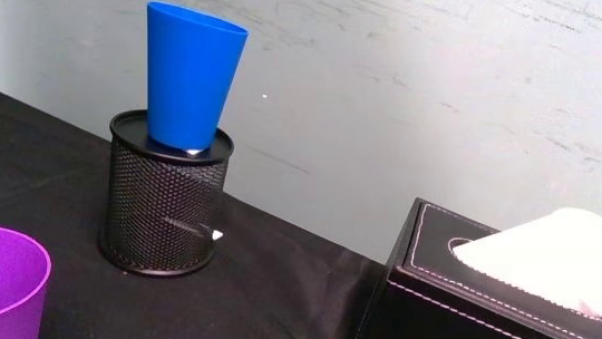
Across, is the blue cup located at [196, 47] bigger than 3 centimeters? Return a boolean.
true
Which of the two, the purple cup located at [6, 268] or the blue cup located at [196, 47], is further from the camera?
Of the purple cup located at [6, 268] and the blue cup located at [196, 47], the more remote from the camera is the blue cup.
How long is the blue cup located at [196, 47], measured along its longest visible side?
The estimate for the length of the blue cup located at [196, 47] is 9.6 centimeters.
